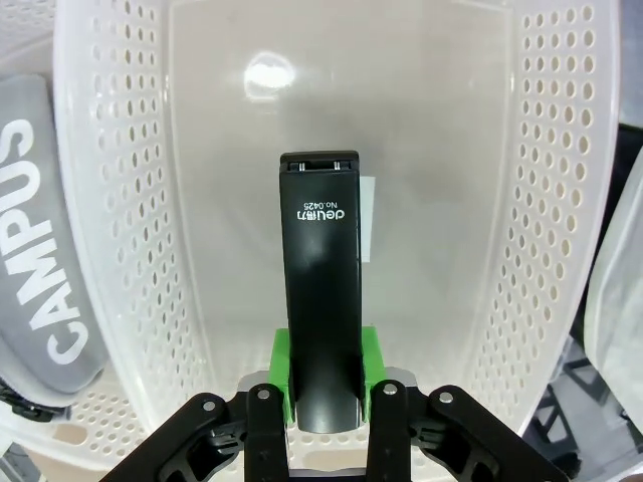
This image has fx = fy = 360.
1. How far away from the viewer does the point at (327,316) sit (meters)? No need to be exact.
approximately 0.12 meters
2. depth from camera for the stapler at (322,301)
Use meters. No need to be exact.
approximately 0.12 meters
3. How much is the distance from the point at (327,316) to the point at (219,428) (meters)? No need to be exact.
approximately 0.05 meters
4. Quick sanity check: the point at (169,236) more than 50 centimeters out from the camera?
no
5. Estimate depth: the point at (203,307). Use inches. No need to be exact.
approximately 9 inches
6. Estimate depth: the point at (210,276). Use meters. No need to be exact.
approximately 0.21 meters
